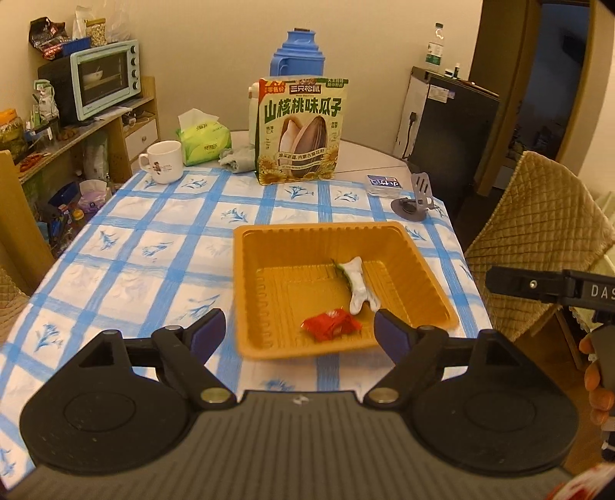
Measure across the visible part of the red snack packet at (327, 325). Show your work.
Physical span ≈ 6.4 cm
Endpoints: (308, 331), (354, 318)
Apparent span = √((354 - 308)² + (331 - 318)²) = 48 px
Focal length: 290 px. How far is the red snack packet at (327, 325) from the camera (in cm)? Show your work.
Depth = focal length × physical span / apparent span = 290 × 6.4 / 48 = 38.7 cm
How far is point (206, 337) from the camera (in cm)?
11.5
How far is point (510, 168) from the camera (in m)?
2.44
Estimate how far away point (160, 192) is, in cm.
59.3
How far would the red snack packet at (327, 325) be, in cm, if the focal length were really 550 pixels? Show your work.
Depth = focal length × physical span / apparent span = 550 × 6.4 / 48 = 73.3 cm
